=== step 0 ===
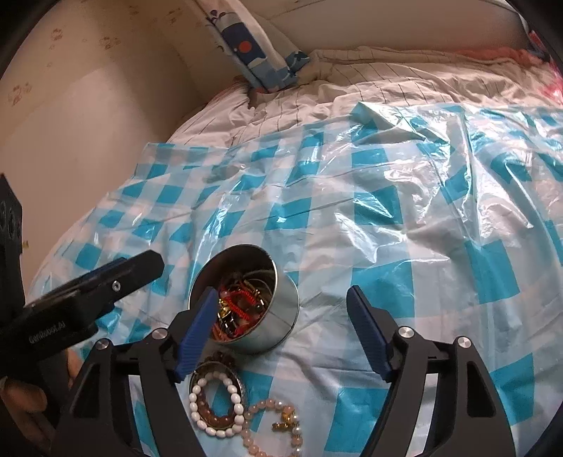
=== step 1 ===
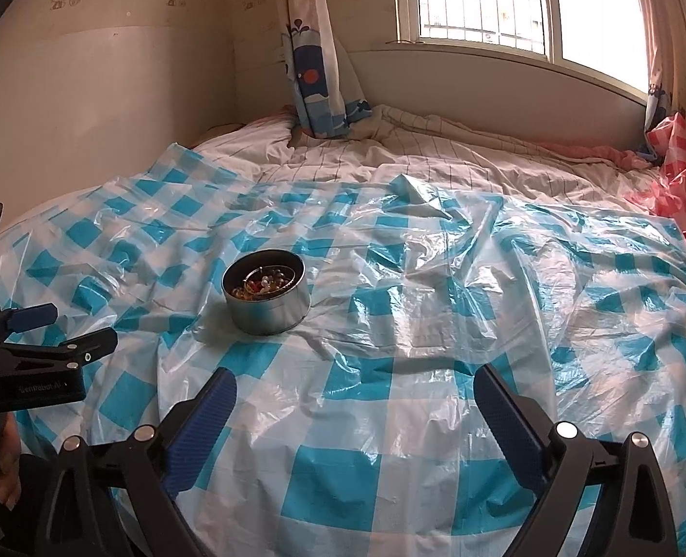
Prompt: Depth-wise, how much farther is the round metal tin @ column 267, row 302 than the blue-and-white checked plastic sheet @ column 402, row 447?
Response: 11.6 centimeters

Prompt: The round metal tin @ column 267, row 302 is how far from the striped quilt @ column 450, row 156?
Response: 77.7 centimeters

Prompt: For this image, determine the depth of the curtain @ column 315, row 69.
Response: 86.3 centimeters

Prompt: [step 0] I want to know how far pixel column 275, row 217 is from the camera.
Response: 28.0 centimeters

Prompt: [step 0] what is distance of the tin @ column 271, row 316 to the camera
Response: 15.7 centimeters

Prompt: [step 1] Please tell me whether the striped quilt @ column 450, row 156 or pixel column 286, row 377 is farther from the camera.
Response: the striped quilt @ column 450, row 156

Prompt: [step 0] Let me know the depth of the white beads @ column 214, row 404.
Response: 14.9 centimeters

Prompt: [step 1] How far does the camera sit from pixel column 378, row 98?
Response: 101.8 centimeters

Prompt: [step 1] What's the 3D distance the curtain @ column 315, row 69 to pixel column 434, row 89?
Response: 45.0 centimeters

